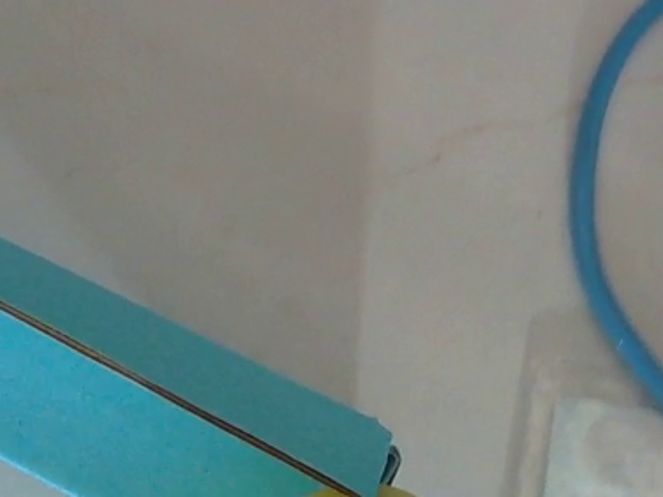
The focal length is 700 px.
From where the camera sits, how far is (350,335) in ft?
0.795

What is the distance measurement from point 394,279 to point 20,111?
0.172 meters

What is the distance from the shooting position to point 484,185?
25.6cm

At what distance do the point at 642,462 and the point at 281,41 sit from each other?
0.682 feet

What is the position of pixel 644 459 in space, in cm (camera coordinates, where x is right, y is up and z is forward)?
(9.9, -6.7, 21.3)

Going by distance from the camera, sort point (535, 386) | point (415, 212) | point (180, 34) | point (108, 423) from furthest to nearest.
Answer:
1. point (180, 34)
2. point (415, 212)
3. point (535, 386)
4. point (108, 423)

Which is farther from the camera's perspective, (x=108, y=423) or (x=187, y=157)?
(x=187, y=157)

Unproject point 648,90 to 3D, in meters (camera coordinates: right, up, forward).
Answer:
(0.120, 0.060, 0.262)

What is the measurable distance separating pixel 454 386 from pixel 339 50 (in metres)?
0.142

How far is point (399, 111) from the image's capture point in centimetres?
27.1

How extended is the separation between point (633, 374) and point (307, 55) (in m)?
0.173

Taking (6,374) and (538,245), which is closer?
(6,374)

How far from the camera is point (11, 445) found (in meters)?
0.103

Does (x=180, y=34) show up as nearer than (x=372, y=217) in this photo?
No

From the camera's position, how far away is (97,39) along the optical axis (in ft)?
0.986

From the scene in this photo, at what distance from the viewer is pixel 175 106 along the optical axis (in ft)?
0.932

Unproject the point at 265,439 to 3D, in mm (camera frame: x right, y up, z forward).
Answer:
(-9, -27, 95)

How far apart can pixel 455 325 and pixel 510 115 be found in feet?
0.280

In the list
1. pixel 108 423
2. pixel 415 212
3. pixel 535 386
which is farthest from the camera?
pixel 415 212

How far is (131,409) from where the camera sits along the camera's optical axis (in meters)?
0.099

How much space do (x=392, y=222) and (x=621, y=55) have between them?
4.32 inches

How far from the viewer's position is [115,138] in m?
0.282

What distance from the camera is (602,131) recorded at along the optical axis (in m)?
0.254
